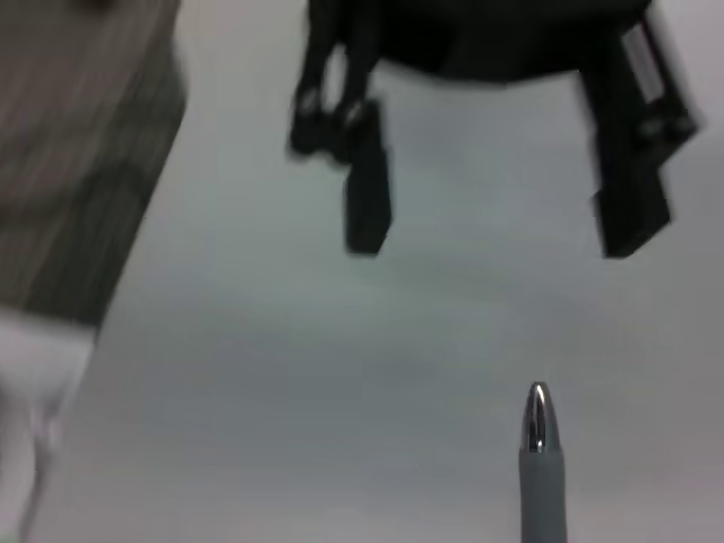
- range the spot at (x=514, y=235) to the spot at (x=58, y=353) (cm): 61.6
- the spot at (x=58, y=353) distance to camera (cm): 76.3
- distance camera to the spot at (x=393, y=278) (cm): 30.5
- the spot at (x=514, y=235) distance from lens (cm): 31.6
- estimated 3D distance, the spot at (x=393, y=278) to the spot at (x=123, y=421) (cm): 12.6
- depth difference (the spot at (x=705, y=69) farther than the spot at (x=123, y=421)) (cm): 8.6
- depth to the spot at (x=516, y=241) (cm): 31.5
